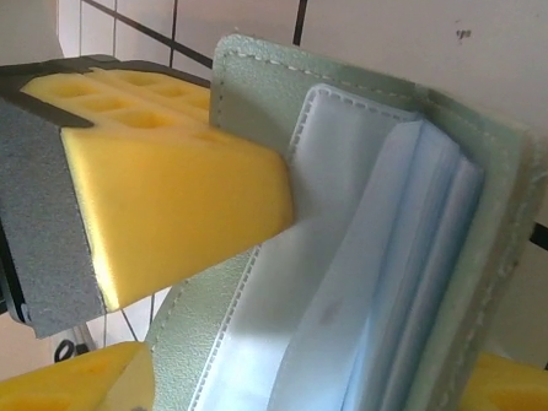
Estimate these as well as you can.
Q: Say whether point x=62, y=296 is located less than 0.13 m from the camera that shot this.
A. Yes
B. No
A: A
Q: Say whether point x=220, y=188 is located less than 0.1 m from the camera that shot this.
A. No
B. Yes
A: B
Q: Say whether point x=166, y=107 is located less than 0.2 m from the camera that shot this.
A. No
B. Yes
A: B
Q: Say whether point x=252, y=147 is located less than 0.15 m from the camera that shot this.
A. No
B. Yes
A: B
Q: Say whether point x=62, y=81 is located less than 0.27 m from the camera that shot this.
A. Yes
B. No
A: A
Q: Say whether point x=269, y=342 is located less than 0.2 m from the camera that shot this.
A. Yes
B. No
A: A
